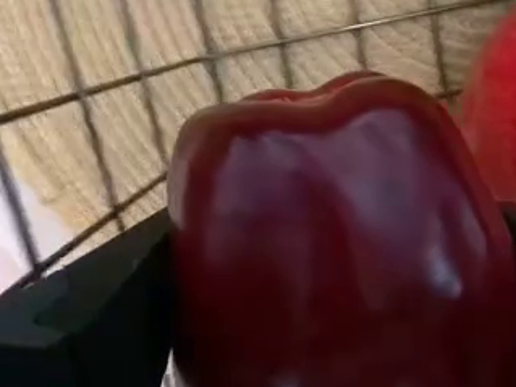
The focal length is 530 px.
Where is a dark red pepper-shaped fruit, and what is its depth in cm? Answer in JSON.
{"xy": [353, 321], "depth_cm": 7.5}
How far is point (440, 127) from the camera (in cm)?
8.3
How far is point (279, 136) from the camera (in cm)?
8.0
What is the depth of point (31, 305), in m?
0.064
